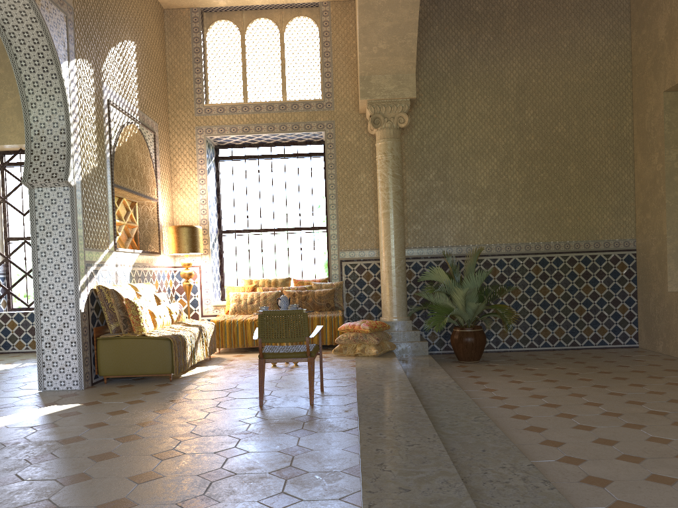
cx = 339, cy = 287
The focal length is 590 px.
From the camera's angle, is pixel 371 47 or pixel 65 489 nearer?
pixel 65 489

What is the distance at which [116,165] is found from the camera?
10555 millimetres

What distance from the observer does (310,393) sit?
7.45m

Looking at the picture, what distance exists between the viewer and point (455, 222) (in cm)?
1374

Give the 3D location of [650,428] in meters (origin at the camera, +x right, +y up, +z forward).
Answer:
(3.75, -1.71, 7.05)

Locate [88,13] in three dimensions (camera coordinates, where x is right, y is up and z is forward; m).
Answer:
(-4.13, 4.51, 9.66)

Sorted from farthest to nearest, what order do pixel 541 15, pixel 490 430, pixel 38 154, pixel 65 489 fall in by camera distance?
pixel 541 15
pixel 38 154
pixel 490 430
pixel 65 489

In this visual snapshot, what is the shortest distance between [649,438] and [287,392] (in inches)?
178

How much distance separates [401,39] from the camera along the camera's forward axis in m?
12.1

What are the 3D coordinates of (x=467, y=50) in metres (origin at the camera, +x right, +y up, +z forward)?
(2.98, 5.50, 13.63)

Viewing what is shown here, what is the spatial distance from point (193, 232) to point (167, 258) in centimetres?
105

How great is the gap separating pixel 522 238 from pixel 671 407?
20.7ft

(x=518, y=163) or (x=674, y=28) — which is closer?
(x=674, y=28)

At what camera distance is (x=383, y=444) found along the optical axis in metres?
5.59

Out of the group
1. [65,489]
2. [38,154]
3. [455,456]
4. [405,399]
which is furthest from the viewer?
[38,154]

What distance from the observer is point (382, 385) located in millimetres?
8475

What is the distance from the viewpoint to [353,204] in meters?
13.8

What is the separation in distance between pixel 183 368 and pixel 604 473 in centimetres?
655

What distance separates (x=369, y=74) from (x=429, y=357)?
6163 mm

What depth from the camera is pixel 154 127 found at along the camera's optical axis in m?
12.8

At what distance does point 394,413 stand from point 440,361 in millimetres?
6211

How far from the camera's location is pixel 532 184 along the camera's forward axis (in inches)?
538

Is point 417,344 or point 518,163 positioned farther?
point 518,163
